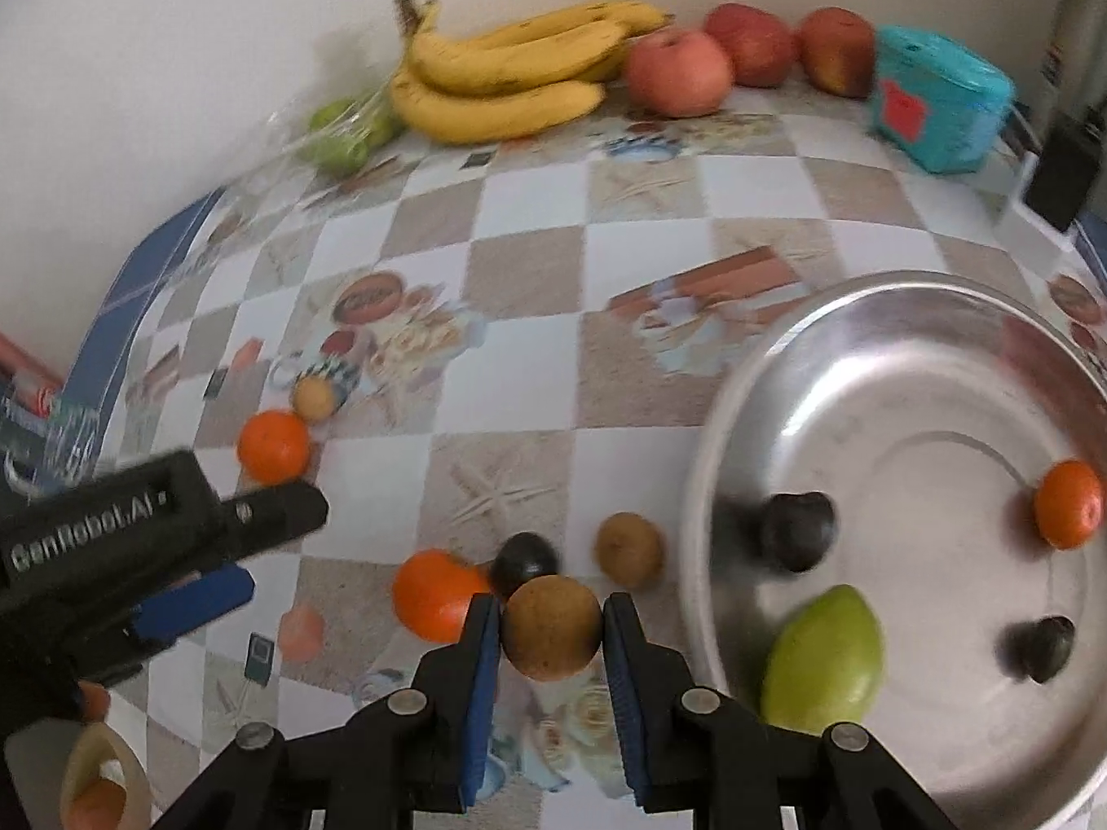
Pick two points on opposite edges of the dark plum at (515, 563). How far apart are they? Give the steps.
Real size ~ 2.6 cm
Edge pixels: (489, 577), (553, 545)
Size in pixels = sqrt((553 - 489)**2 + (577 - 545)**2) = 72 px
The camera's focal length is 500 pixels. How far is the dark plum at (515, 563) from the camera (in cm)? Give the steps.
Depth = focal length * real size / size in pixels = 500 * 2.6 / 72 = 18.1 cm
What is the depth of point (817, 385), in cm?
17.6
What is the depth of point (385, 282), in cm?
27.4
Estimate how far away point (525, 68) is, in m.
0.250
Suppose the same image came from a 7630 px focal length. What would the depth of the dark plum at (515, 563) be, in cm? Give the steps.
Depth = focal length * real size / size in pixels = 7630 * 2.6 / 72 = 275.5 cm
